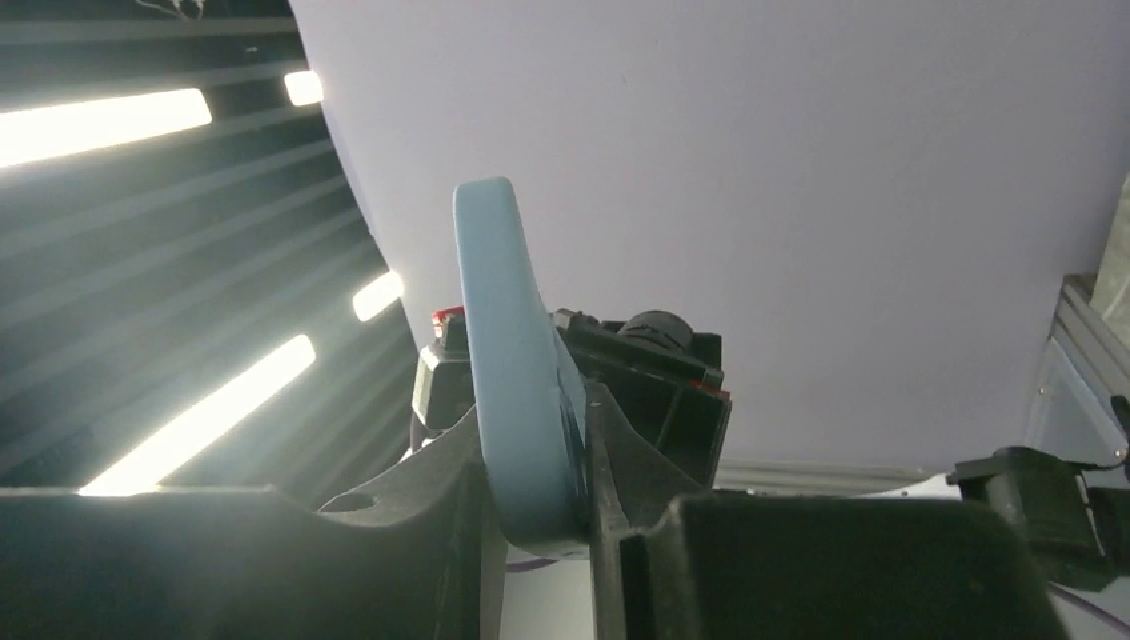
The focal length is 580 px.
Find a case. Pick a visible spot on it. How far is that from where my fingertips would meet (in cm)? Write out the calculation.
Where the fingertips would meet: pixel (553, 390), depth: about 14.9 cm
Case: pixel (513, 334), depth: about 10.2 cm
Ahead = object depth - fingertip depth = 10.2 - 14.9 = -4.7 cm
Right of the fingertips: about -0.5 cm
Down from the fingertips: about -1.6 cm
Total distance = sqrt(ahead^2 + right^2 + down^2) = sqrt((-4.7)^2 + (-0.5)^2 + (-1.6)^2) = 5.0 cm
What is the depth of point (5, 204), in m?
1.435
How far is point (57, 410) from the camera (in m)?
1.538
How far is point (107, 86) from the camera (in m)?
1.657
